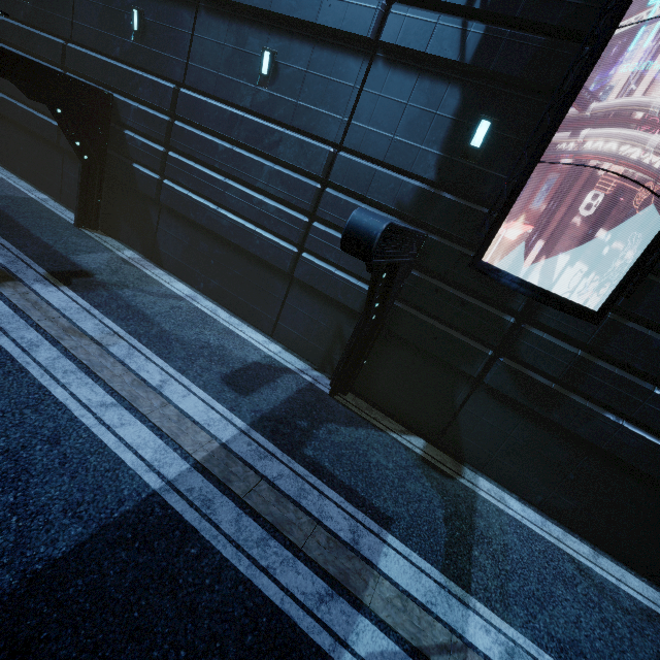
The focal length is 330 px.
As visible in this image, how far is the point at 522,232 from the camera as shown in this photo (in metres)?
7.20

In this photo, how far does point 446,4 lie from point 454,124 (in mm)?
2305

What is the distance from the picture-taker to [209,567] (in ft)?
14.9

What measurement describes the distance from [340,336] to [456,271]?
3689mm

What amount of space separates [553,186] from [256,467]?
8.38 meters

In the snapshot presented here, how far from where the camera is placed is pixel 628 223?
21.6 ft

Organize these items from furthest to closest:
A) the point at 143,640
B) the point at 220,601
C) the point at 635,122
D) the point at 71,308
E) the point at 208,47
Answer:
1. the point at 208,47
2. the point at 71,308
3. the point at 635,122
4. the point at 220,601
5. the point at 143,640

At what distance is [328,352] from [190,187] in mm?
7128

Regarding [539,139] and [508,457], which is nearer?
[539,139]

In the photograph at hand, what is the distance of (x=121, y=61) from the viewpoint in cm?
1168

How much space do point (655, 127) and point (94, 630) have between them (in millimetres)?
11476

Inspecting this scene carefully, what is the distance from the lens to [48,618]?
354 centimetres

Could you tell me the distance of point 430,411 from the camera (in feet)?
29.9

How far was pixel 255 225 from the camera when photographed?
408 inches

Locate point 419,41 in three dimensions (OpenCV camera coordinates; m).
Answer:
(1.98, -6.40, 7.32)

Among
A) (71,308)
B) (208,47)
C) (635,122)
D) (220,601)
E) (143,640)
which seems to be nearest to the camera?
(143,640)

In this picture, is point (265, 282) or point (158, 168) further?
point (158, 168)

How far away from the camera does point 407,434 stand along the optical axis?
914 centimetres

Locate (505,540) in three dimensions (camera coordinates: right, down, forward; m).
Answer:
(3.77, 4.52, 7.07)

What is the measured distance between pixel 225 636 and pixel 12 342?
6.72 metres

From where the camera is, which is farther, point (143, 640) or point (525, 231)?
point (525, 231)

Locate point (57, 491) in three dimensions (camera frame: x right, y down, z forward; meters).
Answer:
(-3.82, 2.26, 4.62)

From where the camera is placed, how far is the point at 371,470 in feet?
24.2
